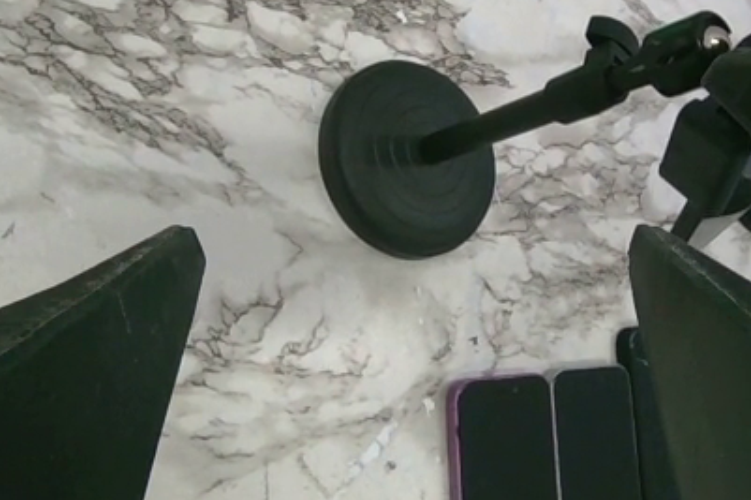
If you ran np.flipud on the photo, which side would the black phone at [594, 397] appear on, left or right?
Right.
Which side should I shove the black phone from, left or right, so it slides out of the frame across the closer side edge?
Left.
